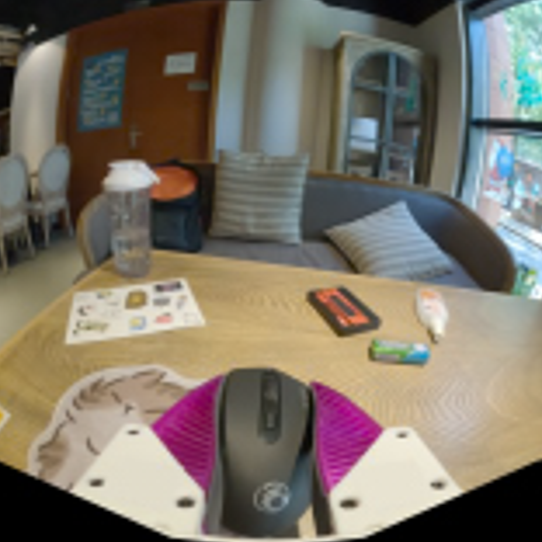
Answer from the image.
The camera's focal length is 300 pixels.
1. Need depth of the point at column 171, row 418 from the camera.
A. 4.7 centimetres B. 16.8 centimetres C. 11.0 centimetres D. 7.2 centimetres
C
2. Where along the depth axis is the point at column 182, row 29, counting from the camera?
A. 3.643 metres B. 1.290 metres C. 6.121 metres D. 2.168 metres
D
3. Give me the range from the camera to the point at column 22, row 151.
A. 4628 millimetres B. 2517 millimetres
B
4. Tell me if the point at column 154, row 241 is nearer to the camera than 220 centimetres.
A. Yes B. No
A
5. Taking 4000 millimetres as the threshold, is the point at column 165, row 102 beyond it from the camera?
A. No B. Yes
A
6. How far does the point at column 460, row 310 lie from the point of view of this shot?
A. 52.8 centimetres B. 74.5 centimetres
A
